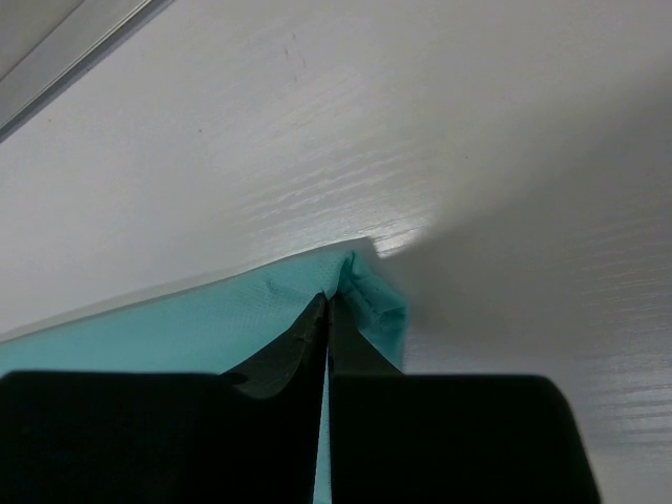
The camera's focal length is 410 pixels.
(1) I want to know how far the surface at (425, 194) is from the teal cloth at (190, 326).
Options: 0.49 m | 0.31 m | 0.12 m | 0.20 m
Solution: 0.12 m
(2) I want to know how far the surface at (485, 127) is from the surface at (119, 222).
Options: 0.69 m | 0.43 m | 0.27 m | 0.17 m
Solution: 0.17 m
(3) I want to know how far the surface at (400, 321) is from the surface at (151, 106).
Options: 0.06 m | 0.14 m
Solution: 0.14 m
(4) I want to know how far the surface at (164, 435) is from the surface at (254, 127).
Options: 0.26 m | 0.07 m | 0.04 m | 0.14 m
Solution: 0.14 m
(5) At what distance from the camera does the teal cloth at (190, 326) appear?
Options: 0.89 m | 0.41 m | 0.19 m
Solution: 0.19 m
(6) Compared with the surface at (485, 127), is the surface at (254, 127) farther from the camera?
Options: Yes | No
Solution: Yes
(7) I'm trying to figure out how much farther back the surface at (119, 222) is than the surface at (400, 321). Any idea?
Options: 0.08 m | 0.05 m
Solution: 0.05 m
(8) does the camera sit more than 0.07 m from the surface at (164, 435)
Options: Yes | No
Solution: No
